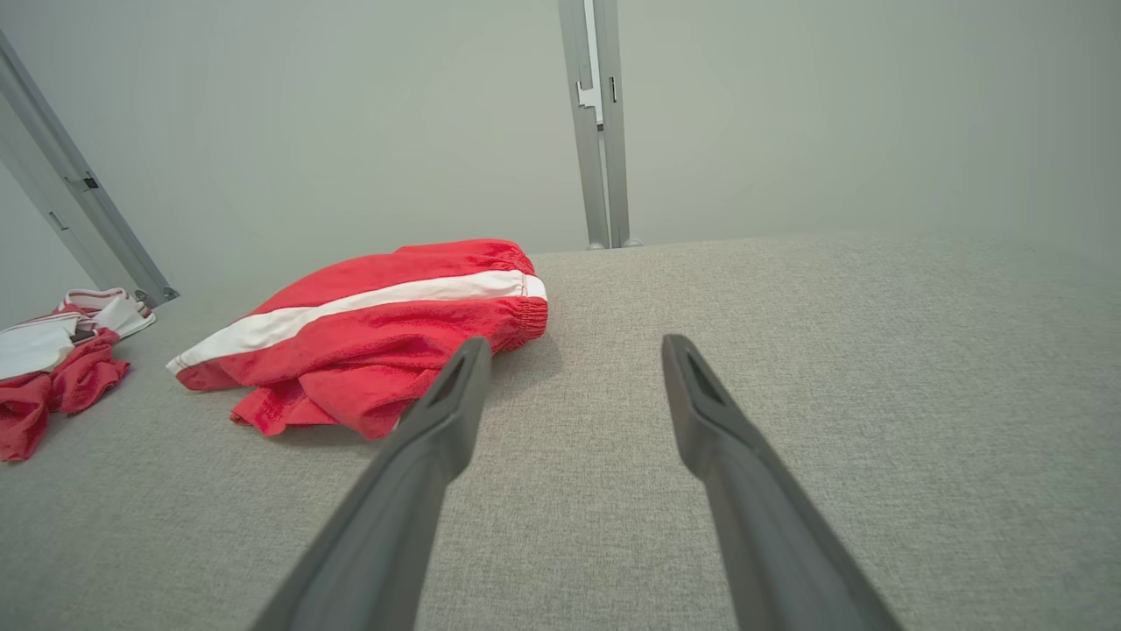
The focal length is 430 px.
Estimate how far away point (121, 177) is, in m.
0.824
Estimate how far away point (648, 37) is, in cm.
60.9
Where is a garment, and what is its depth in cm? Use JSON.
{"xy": [344, 347], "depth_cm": 26.3}
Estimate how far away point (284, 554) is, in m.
0.220
